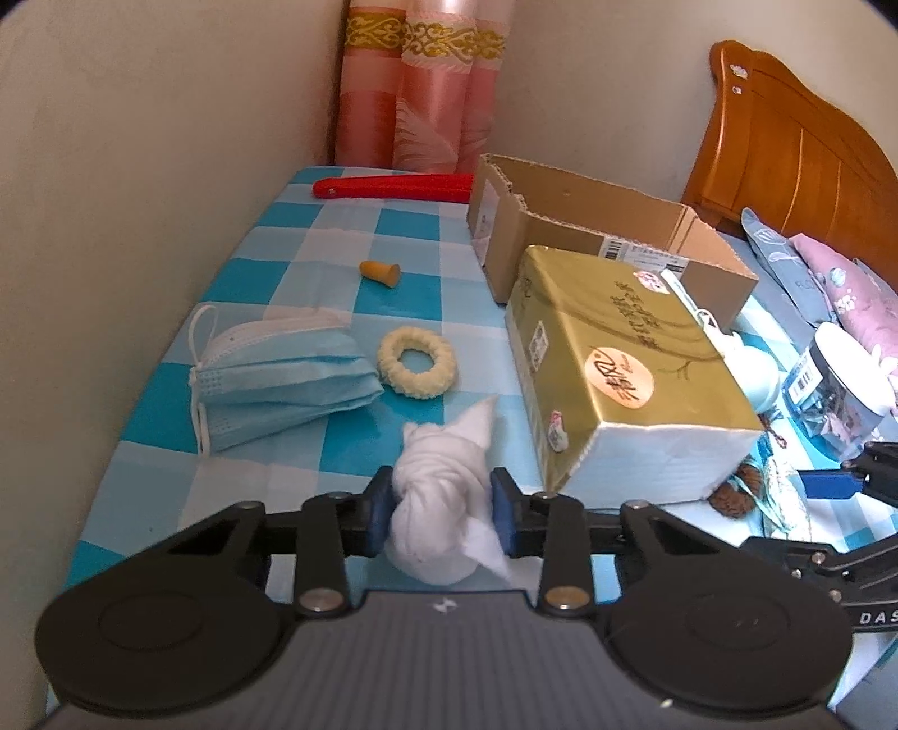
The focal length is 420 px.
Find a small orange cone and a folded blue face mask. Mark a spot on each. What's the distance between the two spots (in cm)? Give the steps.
Small orange cone: pixel (381, 274), depth ≈ 26.7 cm
Folded blue face mask: pixel (275, 382), depth ≈ 16.4 cm
Difference across the image ≈ 7.5 cm
Depth difference = 26.7 − 16.4 = 10.3 cm
Straight-line distance = √(difference across the image² + depth difference²) = √(7.5² + 10.3²) = 12.7 cm
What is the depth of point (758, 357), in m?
0.215
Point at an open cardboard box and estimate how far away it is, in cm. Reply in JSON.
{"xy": [589, 235], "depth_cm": 23.4}
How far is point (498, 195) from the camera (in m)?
0.267
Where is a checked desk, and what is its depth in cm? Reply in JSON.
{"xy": [269, 477], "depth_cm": 16.1}
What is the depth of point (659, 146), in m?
0.972
